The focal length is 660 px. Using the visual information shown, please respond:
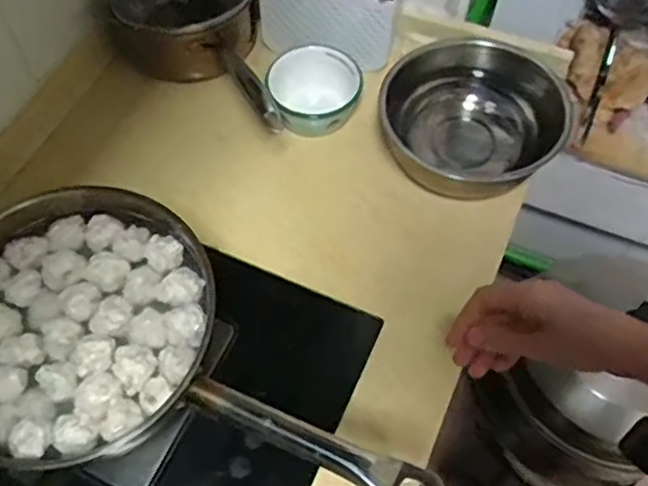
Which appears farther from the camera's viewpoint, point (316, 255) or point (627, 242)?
point (627, 242)

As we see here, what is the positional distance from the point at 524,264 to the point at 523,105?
499 millimetres

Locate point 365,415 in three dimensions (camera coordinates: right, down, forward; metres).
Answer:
(0.041, 0.172, 0.660)

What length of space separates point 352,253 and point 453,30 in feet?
1.138

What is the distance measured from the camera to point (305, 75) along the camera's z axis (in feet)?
2.780

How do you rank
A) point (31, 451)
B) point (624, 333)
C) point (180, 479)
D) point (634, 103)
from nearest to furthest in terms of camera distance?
point (624, 333) < point (31, 451) < point (180, 479) < point (634, 103)

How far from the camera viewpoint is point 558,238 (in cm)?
115.5

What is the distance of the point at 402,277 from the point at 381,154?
0.542 feet

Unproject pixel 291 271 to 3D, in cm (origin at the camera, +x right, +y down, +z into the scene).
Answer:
(-3.7, 3.2, 74.1)

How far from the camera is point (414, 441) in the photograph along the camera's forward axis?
0.646m

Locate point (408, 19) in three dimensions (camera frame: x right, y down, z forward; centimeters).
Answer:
(11.4, -30.2, 90.0)

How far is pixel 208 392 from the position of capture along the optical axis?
518 millimetres

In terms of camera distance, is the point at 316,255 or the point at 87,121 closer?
the point at 316,255

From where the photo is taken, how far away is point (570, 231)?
1.126 metres

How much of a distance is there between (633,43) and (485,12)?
23.2cm

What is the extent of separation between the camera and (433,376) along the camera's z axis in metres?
0.683

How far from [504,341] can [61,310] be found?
0.373m

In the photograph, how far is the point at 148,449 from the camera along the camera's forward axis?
622 millimetres

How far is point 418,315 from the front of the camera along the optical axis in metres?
0.715

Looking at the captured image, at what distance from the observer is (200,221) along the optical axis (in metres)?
0.762

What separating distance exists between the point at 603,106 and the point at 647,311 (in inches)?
11.74

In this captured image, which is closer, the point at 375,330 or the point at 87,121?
the point at 375,330

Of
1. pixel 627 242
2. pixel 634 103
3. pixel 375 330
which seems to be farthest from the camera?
pixel 627 242
